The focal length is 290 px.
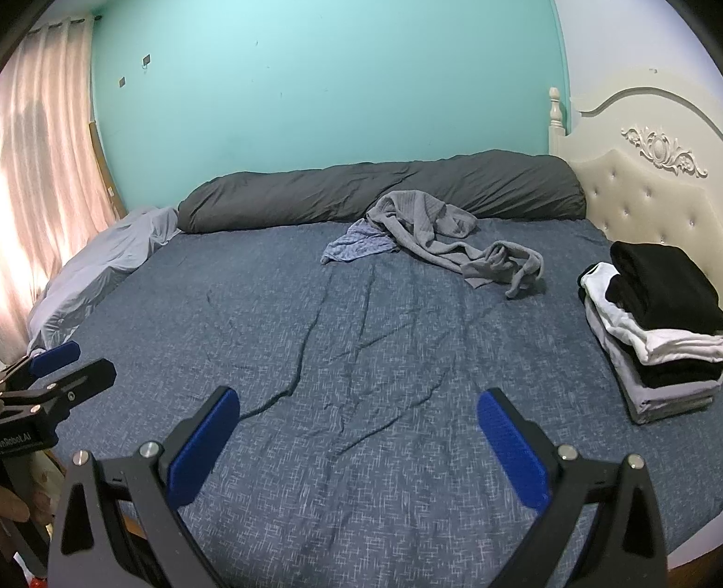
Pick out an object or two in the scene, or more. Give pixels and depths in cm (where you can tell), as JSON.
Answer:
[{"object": "light blue patterned garment", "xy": [360, 247], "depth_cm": 88.2}, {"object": "crumpled grey garment", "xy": [429, 233], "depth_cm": 81.0}, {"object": "long dark grey rolled duvet", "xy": [383, 189]}, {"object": "blue patterned sheet", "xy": [313, 337], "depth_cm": 58.4}, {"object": "cream headboard", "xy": [657, 193]}, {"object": "light grey pillow", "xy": [98, 263]}]

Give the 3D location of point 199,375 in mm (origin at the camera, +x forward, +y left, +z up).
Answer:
(521, 341, -167)

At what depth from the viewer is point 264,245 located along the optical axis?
99.2cm

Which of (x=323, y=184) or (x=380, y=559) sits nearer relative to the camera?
(x=380, y=559)

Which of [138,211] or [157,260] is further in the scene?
[138,211]

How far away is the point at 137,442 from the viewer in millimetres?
374

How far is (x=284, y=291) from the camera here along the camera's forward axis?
74.1 centimetres

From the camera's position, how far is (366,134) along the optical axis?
3.790 feet

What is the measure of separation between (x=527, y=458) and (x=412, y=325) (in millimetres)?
516

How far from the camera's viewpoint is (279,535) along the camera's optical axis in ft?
0.86

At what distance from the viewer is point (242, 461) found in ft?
1.19

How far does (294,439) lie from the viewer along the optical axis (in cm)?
39.9

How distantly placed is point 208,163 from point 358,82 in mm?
871

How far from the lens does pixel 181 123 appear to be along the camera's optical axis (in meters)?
1.15

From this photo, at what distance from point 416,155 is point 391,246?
0.59m

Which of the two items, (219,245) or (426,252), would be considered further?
(219,245)

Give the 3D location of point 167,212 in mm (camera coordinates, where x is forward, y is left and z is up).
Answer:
(1228, 1015, 445)

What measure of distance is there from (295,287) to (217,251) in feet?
1.58
